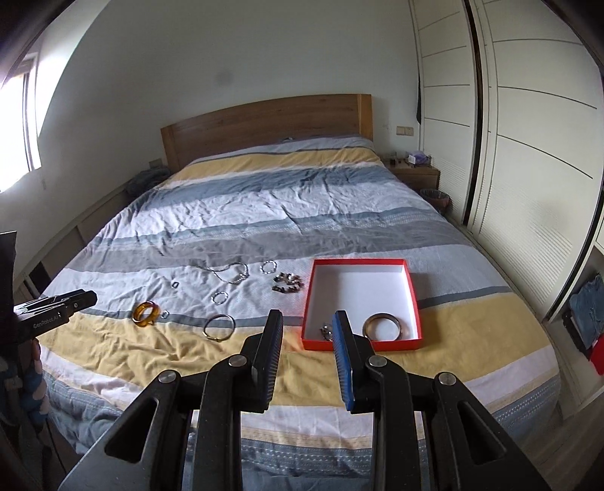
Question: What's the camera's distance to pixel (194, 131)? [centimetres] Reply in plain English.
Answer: Relative to the camera, pixel (194, 131) sits at a depth of 163.5 cm.

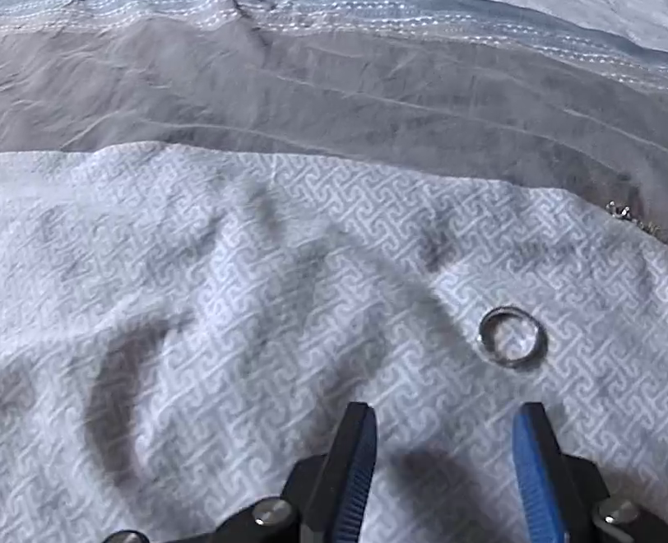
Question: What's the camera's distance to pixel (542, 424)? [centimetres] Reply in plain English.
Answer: Relative to the camera, pixel (542, 424) sits at a depth of 10.0 cm.

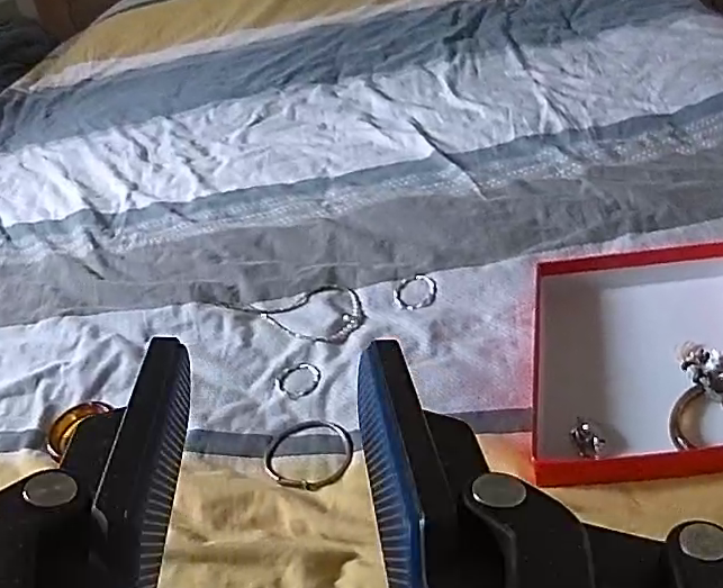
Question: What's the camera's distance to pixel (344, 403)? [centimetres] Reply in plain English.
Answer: Relative to the camera, pixel (344, 403) sits at a depth of 58.5 cm.

